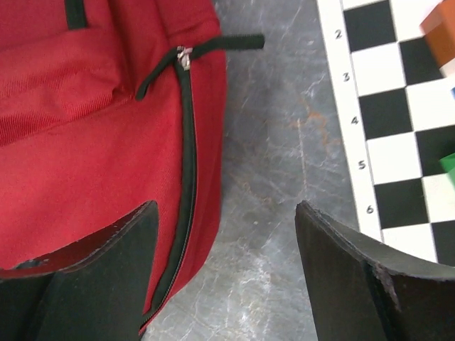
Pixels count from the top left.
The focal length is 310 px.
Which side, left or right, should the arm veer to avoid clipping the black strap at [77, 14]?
right
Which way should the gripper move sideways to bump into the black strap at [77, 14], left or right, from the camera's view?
left
